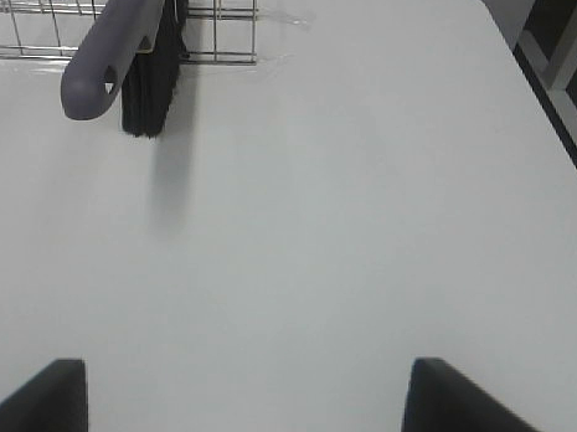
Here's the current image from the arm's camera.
### The brush located at (129, 55) — how much sideways and how much up or down to line up? In cm, please. No need to be exact. Answer in a sentence.
Slide 7 cm to the left and 4 cm up.

